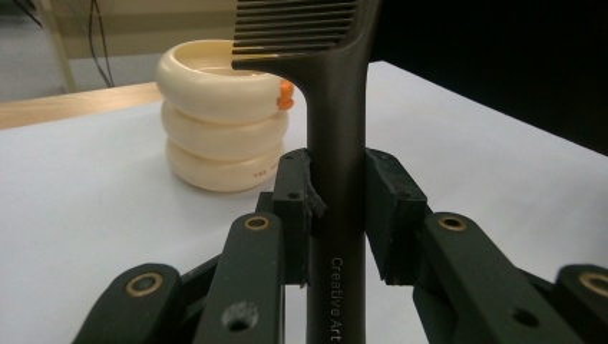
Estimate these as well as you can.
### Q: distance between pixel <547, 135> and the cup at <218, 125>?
47.3 cm

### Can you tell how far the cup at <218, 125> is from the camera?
22.0 cm

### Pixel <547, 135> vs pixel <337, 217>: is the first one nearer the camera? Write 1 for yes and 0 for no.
0

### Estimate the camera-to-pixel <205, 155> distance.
23.4 cm

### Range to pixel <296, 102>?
41.8 cm

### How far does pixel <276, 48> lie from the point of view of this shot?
8.8 cm

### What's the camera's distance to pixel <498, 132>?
43.5 cm

